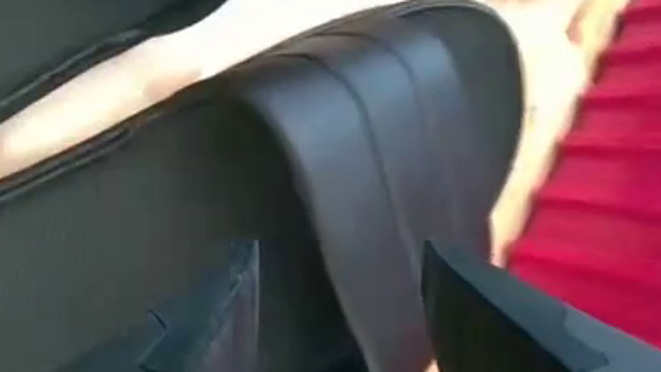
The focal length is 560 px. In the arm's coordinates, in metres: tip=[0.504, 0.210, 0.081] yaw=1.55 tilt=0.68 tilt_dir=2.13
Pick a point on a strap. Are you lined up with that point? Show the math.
Strap: pixel (389, 181)
Where the gripper would land if it went straight down: (214, 228)
Offset right in the image ≈ 0.025 m
Offset up in the image ≈ 0.015 m
Image right, in the arm's axes = (cos(yaw), sin(yaw)) = (cos(1.55), sin(1.55)) = (0.021, 1.000)
Image up, in the arm's axes = (-sin(yaw), cos(yaw)) = (-1.000, 0.021)
Move = offset right × image right + offset up × image up = 0.025 × (0.021, 1.000) + 0.015 × (-1.000, 0.021) = (-0.014, 0.025) m
New position = tip + move = (0.504, 0.210) + (-0.014, 0.025) = (0.490, 0.235) m
Length of the move = √((-0.014)² + 0.025²) = 0.029 m
Lined up (within 0.02 m)? 0.029 ≥ 0.02, so no
